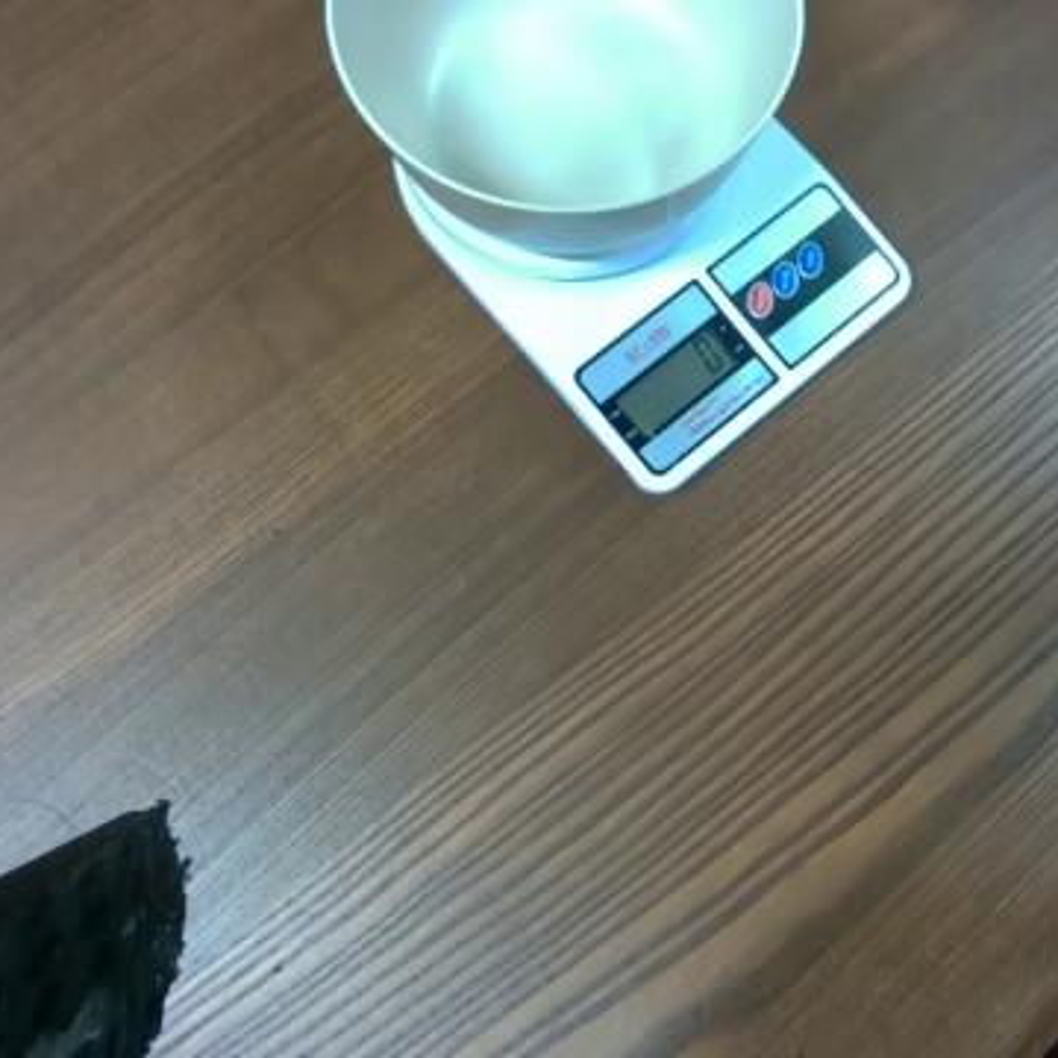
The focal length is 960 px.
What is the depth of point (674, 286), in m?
0.397
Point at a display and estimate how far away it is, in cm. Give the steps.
Position in the image: (692, 368)
Edges: (632, 419), (725, 342)
Size in pixels = √((725 - 632)² + (419 - 342)²) = 121 px
Real size ≈ 5.1 cm
Distance from the camera = focal length × real size / size in pixels = 960 × 5.1 / 121 = 40.5 cm
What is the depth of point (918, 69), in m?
0.449
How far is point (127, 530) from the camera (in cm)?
39.0
